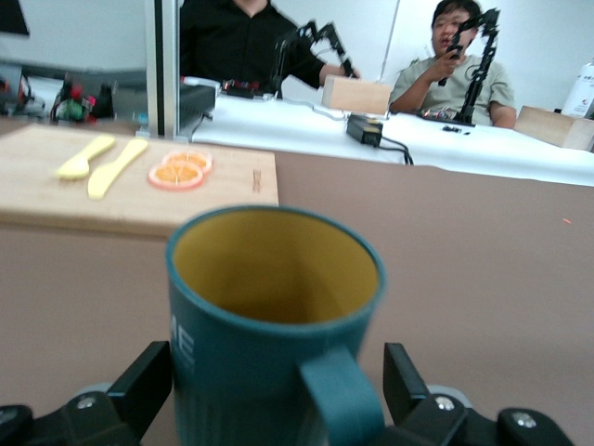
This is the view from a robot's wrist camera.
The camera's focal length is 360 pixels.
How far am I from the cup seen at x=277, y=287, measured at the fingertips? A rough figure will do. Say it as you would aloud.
three centimetres

